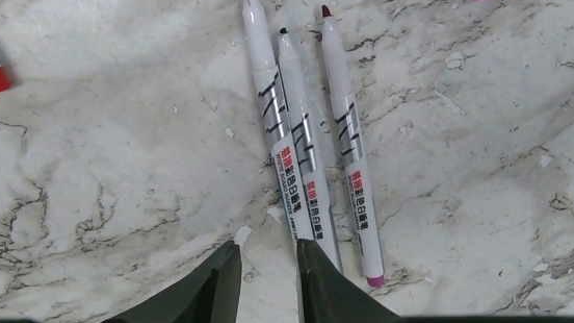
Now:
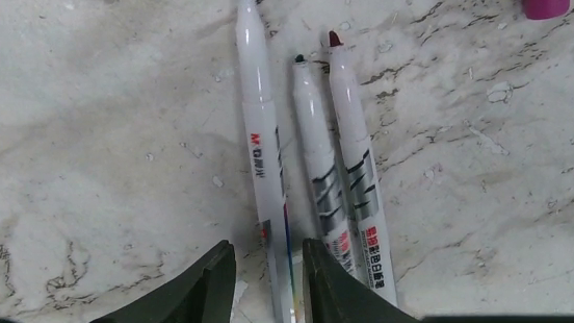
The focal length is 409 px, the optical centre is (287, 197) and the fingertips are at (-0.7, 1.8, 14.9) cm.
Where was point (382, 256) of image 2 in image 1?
[365, 199]
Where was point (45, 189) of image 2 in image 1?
[84, 136]
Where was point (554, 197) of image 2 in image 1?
[505, 153]
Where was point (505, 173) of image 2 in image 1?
[464, 130]
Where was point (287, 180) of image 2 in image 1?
[286, 130]
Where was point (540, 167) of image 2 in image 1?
[491, 125]
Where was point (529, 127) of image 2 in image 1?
[481, 91]
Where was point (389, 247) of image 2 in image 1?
[371, 193]
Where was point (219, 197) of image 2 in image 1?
[230, 146]
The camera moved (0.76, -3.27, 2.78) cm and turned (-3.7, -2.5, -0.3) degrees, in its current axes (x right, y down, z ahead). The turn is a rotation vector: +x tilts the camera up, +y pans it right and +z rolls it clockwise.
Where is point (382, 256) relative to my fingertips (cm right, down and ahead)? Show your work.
In image 1: (365, 199)
Lens distortion: small
Without the rotation = (365, 199) rotated by (3.7, 2.5, 0.3) degrees = (384, 173)
Shift in y = 173 - 256 = -83 px
Pixels from centre = 173 - 197 = -24 px
Depth = (focal length * move down - pixels from centre * move ahead) / shift = (409 * (-3.27) - (-24) * 2.78) / (-83) = (-1337.43 - (-66.72)) / (-83) = -1270.71 / (-83) = 15.3 cm
Right of the camera = (x - centre x) * depth / focal length = (382 - 287) * 15.3 / 409 = 3.6 cm
Down from the camera = (y - centre y) * depth / focal length = (256 - 197) * 15.3 / 409 = 2.2 cm
Offset = (right, down, depth) - fingertips = (3.6, 2.2, 15.3) - (-0.7, 1.8, 14.9) = (4.3, 0.4, 0.4) cm
Is that point where the fingertips would close? maybe
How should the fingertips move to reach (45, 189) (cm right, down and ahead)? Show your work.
In image 1: (84, 136)
Lens distortion: small
Without the rotation = (84, 136) rotated by (3.7, 2.5, 0.3) degrees = (104, 109)
Shift in y = 109 - 189 = -80 px
Pixels from centre = 109 - 197 = -88 px
Depth = (focal length * move down - pixels from centre * move ahead) / shift = (409 * (-3.27) - (-88) * 2.78) / (-80) = (-1337.43 - (-244.64)) / (-80) = -1092.79 / (-80) = 13.7 cm
Right of the camera = (x - centre x) * depth / focal length = (45 - 287) * 13.7 / 409 = -8.1 cm
Down from the camera = (y - centre y) * depth / focal length = (189 - 197) * 13.7 / 409 = -0.3 cm
Offset = (right, down, depth) - fingertips = (-8.1, -0.3, 13.7) - (-0.7, 1.8, 14.9) = (-7.4, -2.1, -1.2) cm
Is that point where the fingertips would close? no
